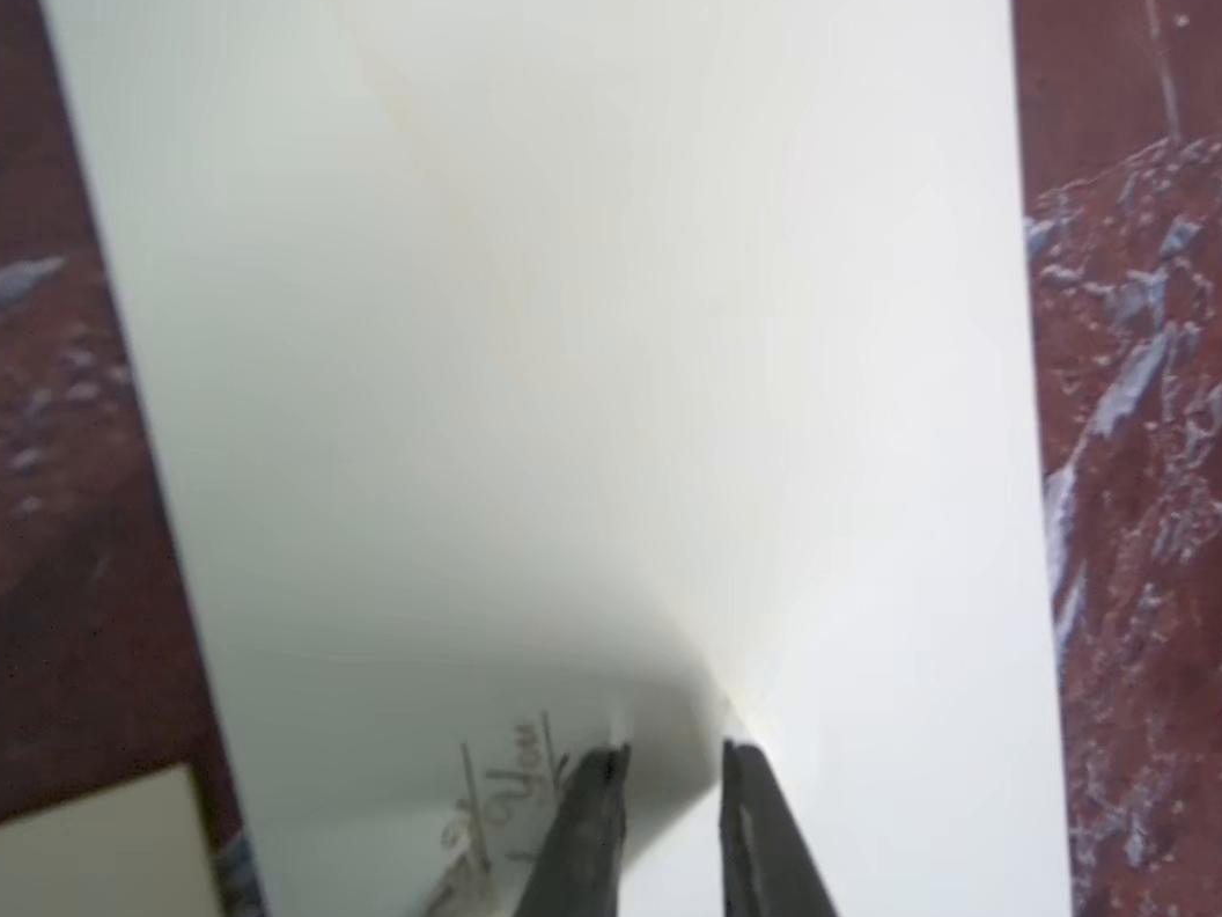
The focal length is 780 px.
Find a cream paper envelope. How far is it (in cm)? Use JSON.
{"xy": [544, 120], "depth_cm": 8.7}
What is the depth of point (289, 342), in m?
0.080
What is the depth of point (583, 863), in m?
0.074
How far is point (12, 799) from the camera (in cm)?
7.6
